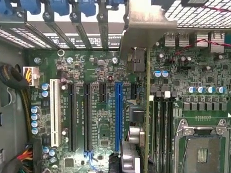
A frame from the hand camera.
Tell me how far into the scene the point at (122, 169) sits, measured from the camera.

11.4 cm.

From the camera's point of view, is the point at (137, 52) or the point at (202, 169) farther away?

The point at (202, 169).

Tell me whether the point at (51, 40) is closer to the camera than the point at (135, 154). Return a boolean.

False

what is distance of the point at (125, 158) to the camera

12.3 cm.

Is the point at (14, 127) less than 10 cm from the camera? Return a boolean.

False

